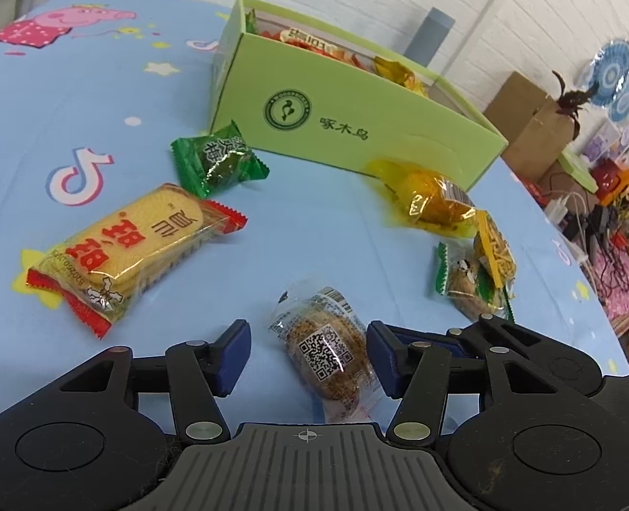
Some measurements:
Estimate how far from the lens pixel (58, 116) is. (Unit: inches)

7.8 inches.

Which is the closer of the two, pixel (501, 137) or pixel (352, 396)?

Pixel (352, 396) is closest.

How far does the camera sit from pixel (299, 398) (inches)?

6.3 inches.

From the camera, how far is pixel (196, 304) (inches)?

Roughly 6.6 inches from the viewpoint.

Which has the larger distance to the camera, pixel (175, 305) or pixel (350, 294)?

Farther: pixel (350, 294)

